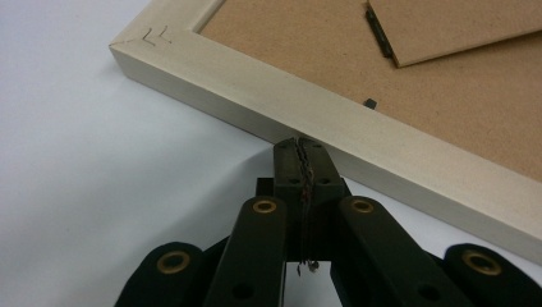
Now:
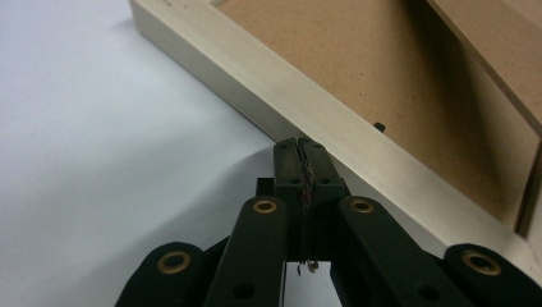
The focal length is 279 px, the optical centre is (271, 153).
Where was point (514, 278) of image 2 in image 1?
on the gripper
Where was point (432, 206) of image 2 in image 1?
hidden
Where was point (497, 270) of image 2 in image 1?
on the gripper
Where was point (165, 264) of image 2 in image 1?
on the gripper
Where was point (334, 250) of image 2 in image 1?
on the gripper
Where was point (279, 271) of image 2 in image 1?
on the gripper
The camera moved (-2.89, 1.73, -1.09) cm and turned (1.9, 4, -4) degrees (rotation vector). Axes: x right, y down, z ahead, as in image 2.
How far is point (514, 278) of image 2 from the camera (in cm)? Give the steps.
In image 1: it moves with the camera, so can't triangulate
Depth ≈ 5.2 cm
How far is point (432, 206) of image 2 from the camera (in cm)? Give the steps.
In image 1: hidden, so can't triangulate
Depth ≈ 11.3 cm
